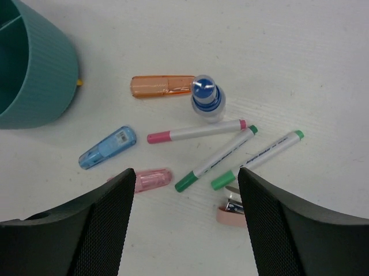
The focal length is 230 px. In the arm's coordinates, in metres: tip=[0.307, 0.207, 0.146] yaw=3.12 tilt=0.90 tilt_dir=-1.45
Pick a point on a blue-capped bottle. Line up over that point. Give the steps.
Blue-capped bottle: at (206, 98)
Where the gripper would land: (206, 156)
Error right in the image ~ 0.012 m
Error up in the image ~ 0.048 m
Image right, in the arm's axes = (cos(yaw), sin(yaw)) = (cos(3.12), sin(3.12)) = (-1.000, 0.022)
Image up, in the arm's axes = (-sin(yaw), cos(yaw)) = (-0.022, -1.000)
Move = error right * image right + error up * image up = 0.012 * (-1.000, 0.022) + 0.048 * (-0.022, -1.000) = (-0.013, -0.048) m
Goal = tip + move = (0.307, 0.207) + (-0.013, -0.048) = (0.294, 0.159) m
Length of the move = sqrt((-0.013)**2 + (-0.048)**2) = 0.050 m
Lined up to begin with (within 0.02 m)? 0.050 >= 0.02, so no
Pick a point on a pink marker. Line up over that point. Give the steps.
Pink marker: at (151, 179)
Where the gripper would land: (206, 156)
Error right in the image ~ -0.067 m
Error up in the image ~ -0.029 m
Image right, in the arm's axes = (cos(yaw), sin(yaw)) = (cos(3.12), sin(3.12)) = (-1.000, 0.022)
Image up, in the arm's axes = (-sin(yaw), cos(yaw)) = (-0.022, -1.000)
Move = error right * image right + error up * image up = -0.067 * (-1.000, 0.022) + (-0.029) * (-0.022, -1.000) = (0.068, 0.028) m
Goal = tip + move = (0.307, 0.207) + (0.068, 0.028) = (0.375, 0.235) m
Length of the move = sqrt(0.068**2 + 0.028**2) = 0.074 m
Lined up to begin with (within 0.02 m)? 0.074 >= 0.02, so no
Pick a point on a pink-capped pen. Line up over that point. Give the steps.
Pink-capped pen: at (196, 131)
Where the gripper would land: (206, 156)
Error right in the image ~ -0.012 m
Error up in the image ~ 0.031 m
Image right, in the arm's axes = (cos(yaw), sin(yaw)) = (cos(3.12), sin(3.12)) = (-1.000, 0.022)
Image up, in the arm's axes = (-sin(yaw), cos(yaw)) = (-0.022, -1.000)
Move = error right * image right + error up * image up = -0.012 * (-1.000, 0.022) + 0.031 * (-0.022, -1.000) = (0.011, -0.031) m
Goal = tip + move = (0.307, 0.207) + (0.011, -0.031) = (0.318, 0.176) m
Length of the move = sqrt(0.011**2 + (-0.031)**2) = 0.033 m
Lined up to begin with (within 0.02 m)? 0.033 >= 0.02, so no
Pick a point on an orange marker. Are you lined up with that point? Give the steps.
Orange marker: at (162, 86)
Where the gripper would land: (206, 156)
Error right in the image ~ -0.052 m
Error up in the image ~ 0.086 m
Image right, in the arm's axes = (cos(yaw), sin(yaw)) = (cos(3.12), sin(3.12)) = (-1.000, 0.022)
Image up, in the arm's axes = (-sin(yaw), cos(yaw)) = (-0.022, -1.000)
Move = error right * image right + error up * image up = -0.052 * (-1.000, 0.022) + 0.086 * (-0.022, -1.000) = (0.050, -0.087) m
Goal = tip + move = (0.307, 0.207) + (0.050, -0.087) = (0.357, 0.120) m
Length of the move = sqrt(0.050**2 + (-0.087)**2) = 0.100 m
Lined up (within 0.02 m)? 0.100 >= 0.02, so no
